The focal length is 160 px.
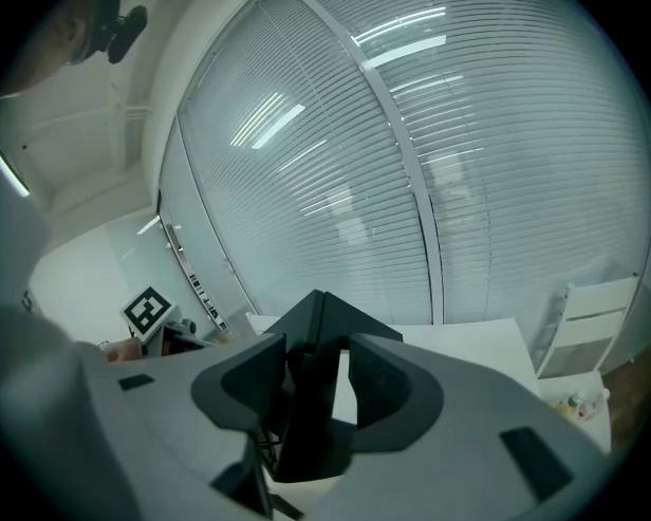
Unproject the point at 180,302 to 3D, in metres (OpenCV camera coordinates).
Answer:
(-2.429, 0.713, 2.064)

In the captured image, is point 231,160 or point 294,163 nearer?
point 294,163

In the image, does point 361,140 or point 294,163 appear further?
point 294,163

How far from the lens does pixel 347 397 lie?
0.36m

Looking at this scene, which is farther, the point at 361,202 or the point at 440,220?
the point at 361,202

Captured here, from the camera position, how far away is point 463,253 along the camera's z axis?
0.37m

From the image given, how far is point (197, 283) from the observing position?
7.648 ft

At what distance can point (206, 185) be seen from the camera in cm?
77.8

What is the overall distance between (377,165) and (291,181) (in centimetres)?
30.4

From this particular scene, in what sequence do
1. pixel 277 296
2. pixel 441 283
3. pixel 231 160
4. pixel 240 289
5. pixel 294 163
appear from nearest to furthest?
pixel 441 283 → pixel 294 163 → pixel 231 160 → pixel 277 296 → pixel 240 289

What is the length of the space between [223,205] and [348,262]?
2.457ft

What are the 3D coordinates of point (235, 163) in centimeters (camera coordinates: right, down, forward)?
(-41.5, -45.0, 61.0)

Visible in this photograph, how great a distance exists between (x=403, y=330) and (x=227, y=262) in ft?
3.52

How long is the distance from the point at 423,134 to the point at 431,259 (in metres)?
0.33

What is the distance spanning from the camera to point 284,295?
0.84 m

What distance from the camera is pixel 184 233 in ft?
4.10

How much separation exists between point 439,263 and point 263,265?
2.547 feet

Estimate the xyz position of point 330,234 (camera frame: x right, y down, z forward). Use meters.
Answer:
(0.017, -0.094, 0.560)

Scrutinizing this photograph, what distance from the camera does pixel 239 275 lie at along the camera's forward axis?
1.00 meters

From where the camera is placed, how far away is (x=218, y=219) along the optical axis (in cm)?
85.3

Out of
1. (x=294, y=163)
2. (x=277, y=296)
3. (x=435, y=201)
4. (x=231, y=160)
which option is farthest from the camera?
(x=277, y=296)

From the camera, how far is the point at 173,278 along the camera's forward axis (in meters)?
2.03

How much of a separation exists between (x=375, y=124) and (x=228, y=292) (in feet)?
4.69
